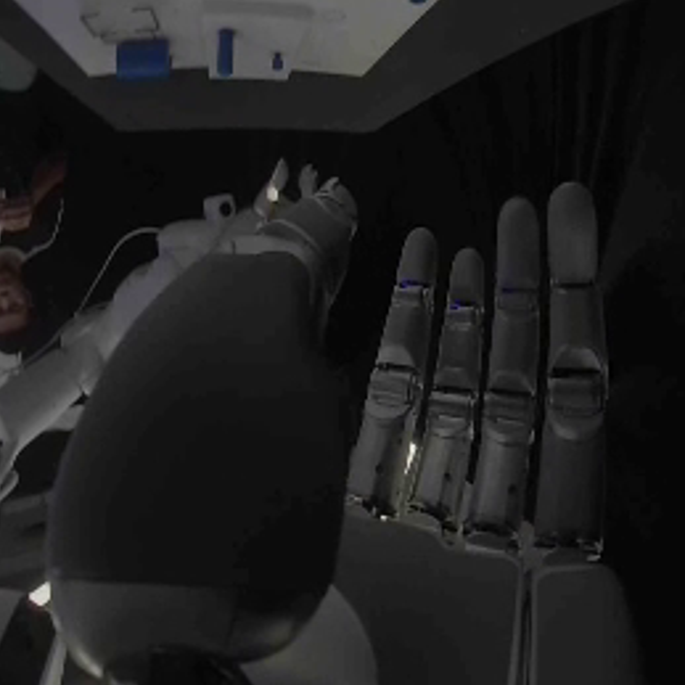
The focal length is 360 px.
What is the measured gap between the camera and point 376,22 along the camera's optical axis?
31.2 cm

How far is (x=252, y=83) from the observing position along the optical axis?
1.543 ft

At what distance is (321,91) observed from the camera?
20.12 inches

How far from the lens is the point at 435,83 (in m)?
0.45

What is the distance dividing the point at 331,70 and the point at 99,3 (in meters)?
0.31

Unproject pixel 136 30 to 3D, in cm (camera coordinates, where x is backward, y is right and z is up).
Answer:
(-24.5, -19.4, 23.0)

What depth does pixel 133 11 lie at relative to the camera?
8.42 inches

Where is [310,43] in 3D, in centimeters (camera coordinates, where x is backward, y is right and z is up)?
(-35.6, -3.7, 28.0)

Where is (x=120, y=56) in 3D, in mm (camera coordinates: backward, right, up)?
(-284, -238, 240)

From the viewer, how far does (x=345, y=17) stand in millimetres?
302

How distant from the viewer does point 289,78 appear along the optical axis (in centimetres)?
45.8

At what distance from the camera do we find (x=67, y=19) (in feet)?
0.72

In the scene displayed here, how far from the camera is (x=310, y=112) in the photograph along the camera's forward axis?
23.86 inches
